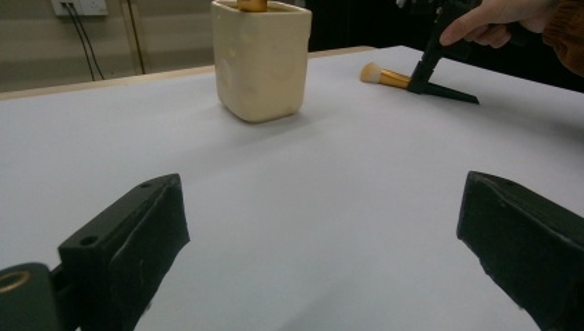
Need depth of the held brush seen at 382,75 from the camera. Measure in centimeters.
45.5

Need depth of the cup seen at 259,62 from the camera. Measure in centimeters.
28.0

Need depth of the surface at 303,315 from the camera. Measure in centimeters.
15.2

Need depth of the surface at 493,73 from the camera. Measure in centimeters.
55.6

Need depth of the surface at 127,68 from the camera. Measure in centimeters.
134.3

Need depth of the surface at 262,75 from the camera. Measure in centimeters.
28.9

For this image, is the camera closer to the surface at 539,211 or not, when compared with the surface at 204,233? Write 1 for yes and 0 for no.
1

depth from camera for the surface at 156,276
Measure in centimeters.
7.7

